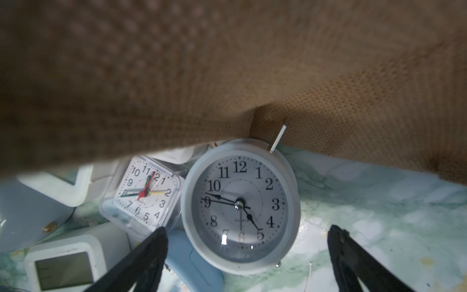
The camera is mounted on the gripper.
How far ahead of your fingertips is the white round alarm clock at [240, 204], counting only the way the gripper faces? 21 mm
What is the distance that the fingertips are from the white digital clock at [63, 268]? 179 mm
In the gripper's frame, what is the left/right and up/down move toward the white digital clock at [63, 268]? left 163 mm / down 73 mm
